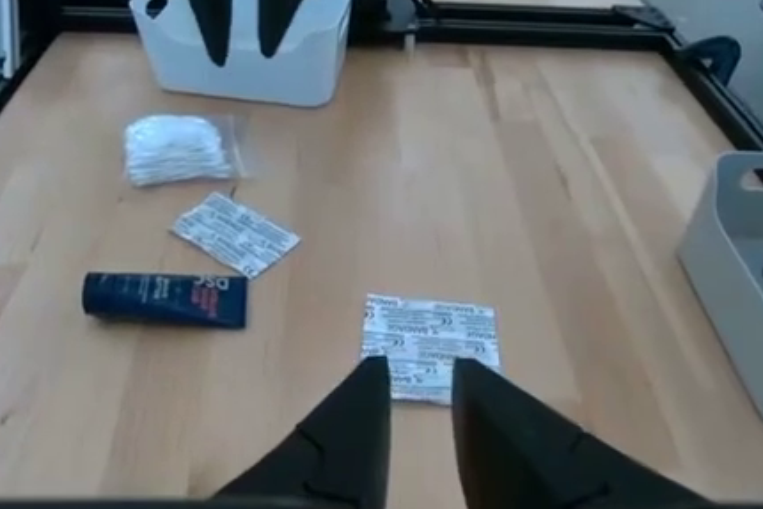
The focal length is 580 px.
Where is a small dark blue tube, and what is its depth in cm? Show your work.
Position in the image: (203, 300)
Endpoints: (82, 297), (245, 302)
Apparent span = sqrt((245 - 82)^2 + (302 - 297)^2) = 163 px
Actual span ≈ 10.2 cm
Distance from the camera = focal length * actual span / apparent span = 580 * 10.2 / 163 = 36.3 cm
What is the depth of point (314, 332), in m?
0.39
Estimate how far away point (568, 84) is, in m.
0.63
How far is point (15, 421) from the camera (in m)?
0.33
